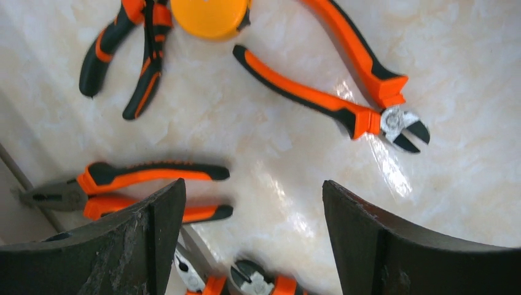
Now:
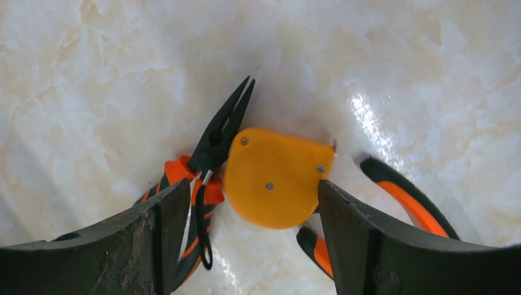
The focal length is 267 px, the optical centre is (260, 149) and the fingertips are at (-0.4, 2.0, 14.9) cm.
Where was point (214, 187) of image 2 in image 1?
[161, 7]
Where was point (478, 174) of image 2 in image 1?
out of view
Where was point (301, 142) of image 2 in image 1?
out of view
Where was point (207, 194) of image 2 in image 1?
[155, 14]
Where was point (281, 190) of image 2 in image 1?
out of view
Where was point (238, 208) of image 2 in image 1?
[182, 22]
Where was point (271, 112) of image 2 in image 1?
out of view
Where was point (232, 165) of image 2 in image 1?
out of view
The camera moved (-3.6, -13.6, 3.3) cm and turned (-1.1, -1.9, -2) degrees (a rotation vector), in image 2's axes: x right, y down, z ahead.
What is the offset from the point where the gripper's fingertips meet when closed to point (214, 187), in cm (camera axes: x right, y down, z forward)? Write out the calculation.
Same point in image 1: (161, 7)
Lens distortion: small
Corrected for the turn = (161, 7) rotated by (1.1, 1.9, 2) degrees = (175, -1)
Shift in y = -1 - 187 = -188 px
Pixels from centre = -1 - 149 = -150 px
Depth = (focal length · move down - pixels from centre · move ahead) / shift = (267 · (-13.6) - (-150) · 3.3) / (-188) = (-3631.2 - (-495)) / (-188) = -3136.2 / (-188) = 16.7 cm
Right of the camera = (x - centre x) · depth / focal length = (214 - 260) · 16.7 / 267 = -2.9 cm
Down from the camera = (y - centre y) · depth / focal length = (187 - 149) · 16.7 / 267 = 2.4 cm
From the fingertips = (right, down, depth) - fingertips = (-2.9, 2.4, 16.7) - (-0.4, 2.0, 14.9) = (-2.5, 0.4, 1.8) cm
Would the fingertips close on that exact spot? maybe
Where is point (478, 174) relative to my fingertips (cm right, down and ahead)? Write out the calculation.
Same point in image 1: out of view, so can't triangulate
Estimated depth ≈ 15.4 cm
Right of the camera ≈ 12.8 cm
Down from the camera ≈ 1.5 cm
From the fingertips = (right, down, depth) - fingertips = (12.8, 1.5, 15.4) - (-0.4, 2.0, 14.9) = (13.2, -0.5, 0.5) cm
Would the fingertips close on that exact spot? no
